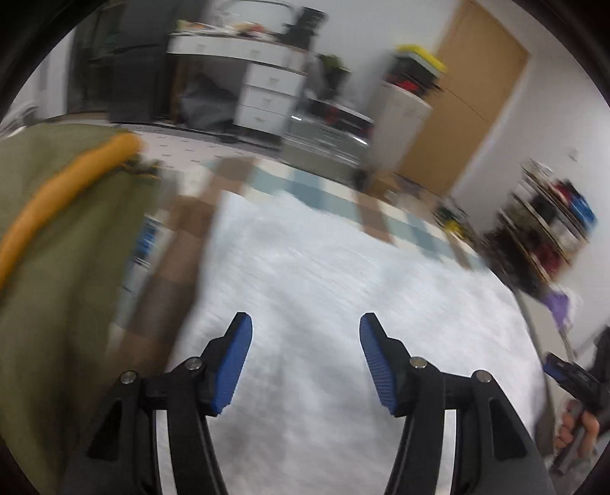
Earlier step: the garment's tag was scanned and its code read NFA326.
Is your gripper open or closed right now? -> Open
Tell me the distance from the viewpoint to the spot at (x=376, y=106). Measure in metres. Leave out the unit. -> 1.29
The spot at (x=458, y=175): less than 0.9 m from camera? -> No
distance camera the wooden door at (x=469, y=110)
Measure in metres. Leave out the unit. -> 1.39
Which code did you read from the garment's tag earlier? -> The code on the garment's tag was NFA326.
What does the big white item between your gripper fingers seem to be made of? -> Soft fabric
the spot at (x=311, y=133) vs the large white fleecy garment at (x=324, y=289), which is further away -> spot at (x=311, y=133)
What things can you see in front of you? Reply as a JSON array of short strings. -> ["white cloth item", "checked cloth", "olive green item with a mustard-orange edge", "white desk with drawers", "brown door", "shelf with assorted items", "hand holding a black device"]
